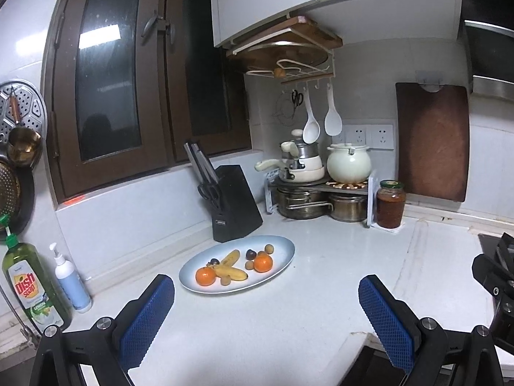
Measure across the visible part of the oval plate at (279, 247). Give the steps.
Real size: about 30.1 cm
Edges: (179, 280), (295, 250)
Size in the image = sqrt((295 - 179)^2 + (280 - 250)^2) = 120 px
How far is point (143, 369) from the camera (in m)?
0.265
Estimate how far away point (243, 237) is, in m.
0.724
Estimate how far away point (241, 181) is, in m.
0.679
